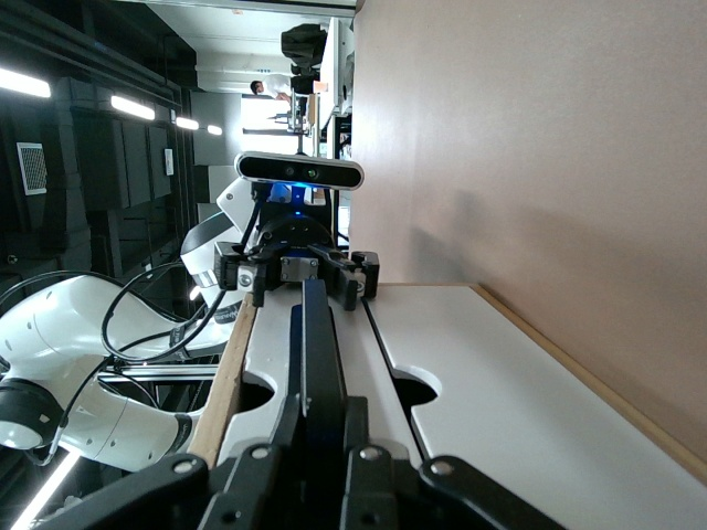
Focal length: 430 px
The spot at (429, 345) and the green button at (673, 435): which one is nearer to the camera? I can't answer that: there isn't a green button in the photo.
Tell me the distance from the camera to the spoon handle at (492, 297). I can't tell, because I don't see any spoon handle.
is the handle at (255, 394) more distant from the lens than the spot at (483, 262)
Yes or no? no
